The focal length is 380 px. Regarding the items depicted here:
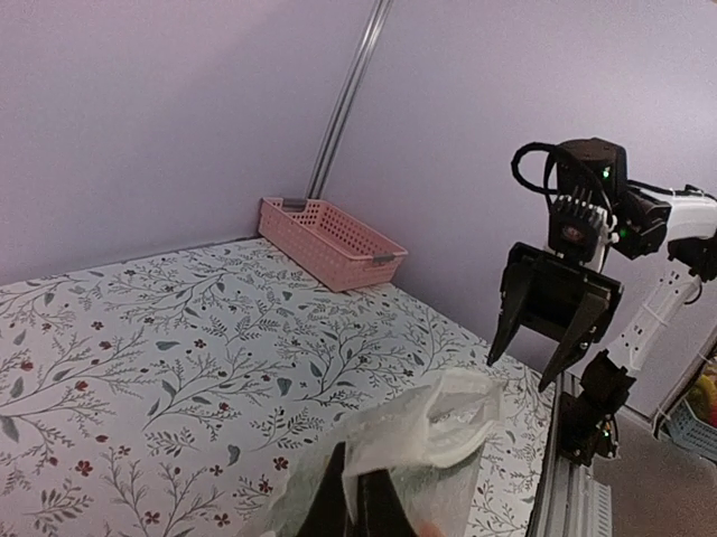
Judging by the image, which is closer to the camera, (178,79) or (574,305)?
(574,305)

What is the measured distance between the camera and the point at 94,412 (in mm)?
308

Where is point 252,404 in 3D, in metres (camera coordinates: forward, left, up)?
(0.413, 0.119, -0.164)

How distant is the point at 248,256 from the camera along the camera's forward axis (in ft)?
2.43

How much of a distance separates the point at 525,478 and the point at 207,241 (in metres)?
0.71

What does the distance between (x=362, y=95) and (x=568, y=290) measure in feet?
2.55

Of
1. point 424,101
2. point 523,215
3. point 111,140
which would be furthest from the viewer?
point 424,101

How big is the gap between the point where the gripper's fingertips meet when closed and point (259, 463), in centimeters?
30.6

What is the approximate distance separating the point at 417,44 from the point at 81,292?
33.33 inches

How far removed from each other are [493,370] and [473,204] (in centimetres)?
35.6

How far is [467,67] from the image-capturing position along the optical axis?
744mm

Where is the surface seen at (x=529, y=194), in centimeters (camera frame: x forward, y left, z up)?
(73.0, -36.3, 14.4)

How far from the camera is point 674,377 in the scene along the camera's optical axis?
618 millimetres

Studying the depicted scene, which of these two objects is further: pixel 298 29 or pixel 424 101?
pixel 424 101

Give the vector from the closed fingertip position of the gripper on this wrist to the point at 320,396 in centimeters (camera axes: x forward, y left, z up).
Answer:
(37.4, 4.4, -11.9)

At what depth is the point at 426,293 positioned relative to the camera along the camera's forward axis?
88.7cm

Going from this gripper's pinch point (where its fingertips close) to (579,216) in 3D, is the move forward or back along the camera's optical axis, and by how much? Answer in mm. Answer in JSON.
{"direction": "forward", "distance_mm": 111}

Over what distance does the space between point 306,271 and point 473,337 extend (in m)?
0.37

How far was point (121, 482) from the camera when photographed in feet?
0.85

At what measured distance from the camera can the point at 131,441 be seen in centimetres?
30.1

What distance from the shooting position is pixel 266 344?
0.52m

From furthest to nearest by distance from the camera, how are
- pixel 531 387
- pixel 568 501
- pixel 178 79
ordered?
pixel 531 387
pixel 178 79
pixel 568 501

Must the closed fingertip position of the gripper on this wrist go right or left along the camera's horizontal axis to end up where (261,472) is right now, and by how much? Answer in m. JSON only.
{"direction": "left", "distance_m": 0.093}

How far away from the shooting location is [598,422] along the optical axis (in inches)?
20.65

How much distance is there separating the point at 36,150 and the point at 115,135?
0.13 meters

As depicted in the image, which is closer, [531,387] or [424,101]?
[531,387]

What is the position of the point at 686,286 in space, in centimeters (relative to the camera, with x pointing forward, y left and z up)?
(42.0, -49.3, -3.5)
